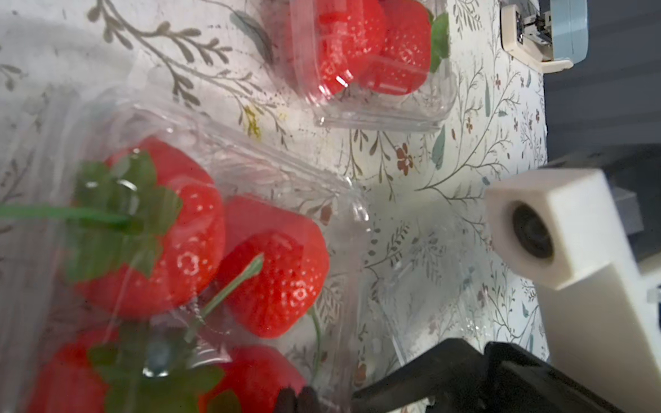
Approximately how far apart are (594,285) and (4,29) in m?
0.17

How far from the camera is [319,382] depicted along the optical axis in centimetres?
17.3

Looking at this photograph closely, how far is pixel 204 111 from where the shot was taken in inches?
4.96

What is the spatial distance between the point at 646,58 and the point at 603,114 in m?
0.07

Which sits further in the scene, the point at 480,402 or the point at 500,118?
the point at 500,118

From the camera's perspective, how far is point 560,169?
11.8 centimetres

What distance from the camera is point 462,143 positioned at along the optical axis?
0.30 m

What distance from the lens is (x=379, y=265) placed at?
21.2 centimetres

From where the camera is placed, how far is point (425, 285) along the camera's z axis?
25.3cm

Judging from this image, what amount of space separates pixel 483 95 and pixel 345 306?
0.785 feet

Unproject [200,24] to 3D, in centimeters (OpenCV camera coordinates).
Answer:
(-4.5, -5.9, 12.5)

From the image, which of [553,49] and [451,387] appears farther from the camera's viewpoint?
[553,49]

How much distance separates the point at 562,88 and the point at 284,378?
1.990ft

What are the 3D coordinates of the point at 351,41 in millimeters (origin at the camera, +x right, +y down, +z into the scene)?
(7, -54, 131)

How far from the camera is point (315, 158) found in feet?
0.56

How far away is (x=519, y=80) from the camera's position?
1.393 ft

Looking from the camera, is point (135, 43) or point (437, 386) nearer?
point (135, 43)

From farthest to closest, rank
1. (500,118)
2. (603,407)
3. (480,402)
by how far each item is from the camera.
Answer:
(500,118), (480,402), (603,407)

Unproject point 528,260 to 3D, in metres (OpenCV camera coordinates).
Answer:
(0.062, 0.016, 0.128)

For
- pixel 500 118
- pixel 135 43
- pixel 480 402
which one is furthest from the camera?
pixel 500 118

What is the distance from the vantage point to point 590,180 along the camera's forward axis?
0.345 ft

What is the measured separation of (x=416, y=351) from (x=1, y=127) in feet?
0.76

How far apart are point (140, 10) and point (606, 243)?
0.476 feet
